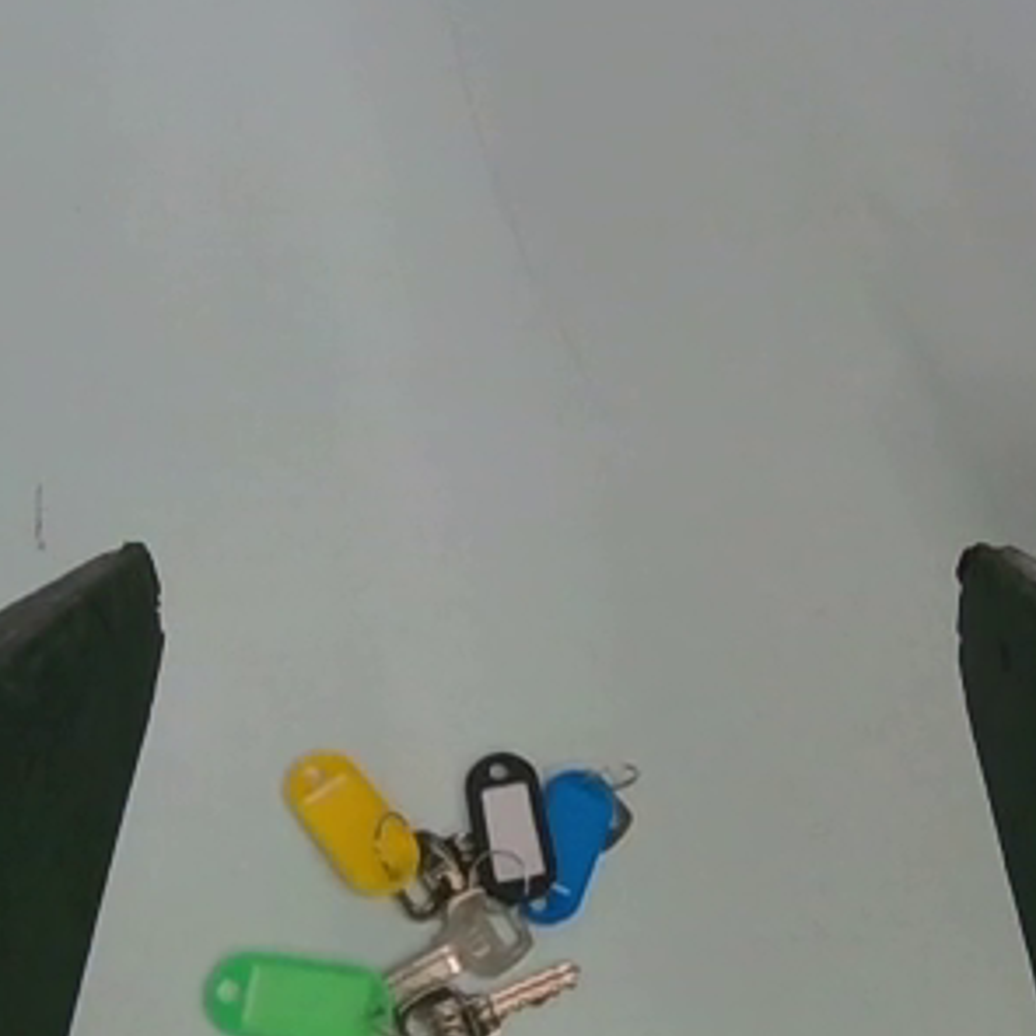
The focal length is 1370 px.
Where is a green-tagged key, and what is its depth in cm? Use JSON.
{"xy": [264, 999], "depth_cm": 35.3}
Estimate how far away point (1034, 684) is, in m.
0.127
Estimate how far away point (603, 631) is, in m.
0.455
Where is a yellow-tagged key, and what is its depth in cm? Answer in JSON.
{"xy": [358, 831], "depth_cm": 38.5}
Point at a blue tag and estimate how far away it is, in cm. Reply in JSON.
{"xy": [582, 806], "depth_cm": 40.8}
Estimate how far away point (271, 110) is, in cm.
57.8
